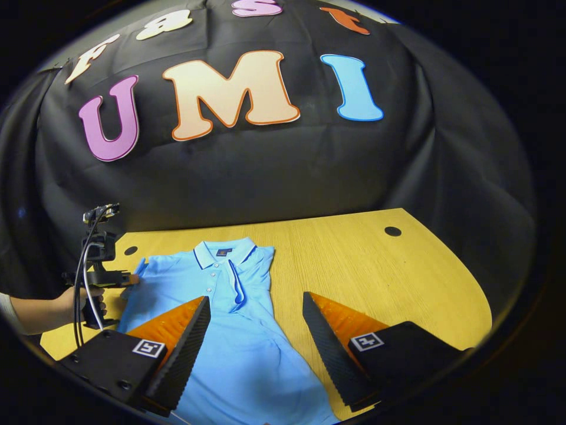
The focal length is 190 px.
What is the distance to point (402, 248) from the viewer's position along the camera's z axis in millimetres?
430

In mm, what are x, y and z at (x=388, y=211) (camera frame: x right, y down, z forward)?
(396, -9, 625)

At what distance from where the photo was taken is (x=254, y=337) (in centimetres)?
24.8

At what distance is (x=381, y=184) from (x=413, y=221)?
18.7cm

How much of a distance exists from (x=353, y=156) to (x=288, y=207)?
0.278 meters

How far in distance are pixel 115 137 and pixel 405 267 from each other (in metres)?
0.908

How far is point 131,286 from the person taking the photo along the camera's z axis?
1.056 feet

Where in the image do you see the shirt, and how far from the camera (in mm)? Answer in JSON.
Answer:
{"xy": [230, 319], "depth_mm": 282}

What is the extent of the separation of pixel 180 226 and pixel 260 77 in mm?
603

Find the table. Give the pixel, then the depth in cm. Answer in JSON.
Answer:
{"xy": [378, 265], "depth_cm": 38.9}

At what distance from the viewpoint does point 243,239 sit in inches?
19.85

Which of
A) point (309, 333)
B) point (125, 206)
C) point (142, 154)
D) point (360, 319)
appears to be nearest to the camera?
point (360, 319)

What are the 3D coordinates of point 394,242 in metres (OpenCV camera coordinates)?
(0.321, 0.090, 0.460)

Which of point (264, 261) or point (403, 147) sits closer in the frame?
point (264, 261)

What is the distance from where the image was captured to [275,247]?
48.7 centimetres

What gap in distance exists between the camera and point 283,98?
0.433 m

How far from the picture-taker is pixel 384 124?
1.620 feet

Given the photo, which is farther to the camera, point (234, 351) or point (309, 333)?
point (309, 333)

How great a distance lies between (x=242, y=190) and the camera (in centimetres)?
54.5
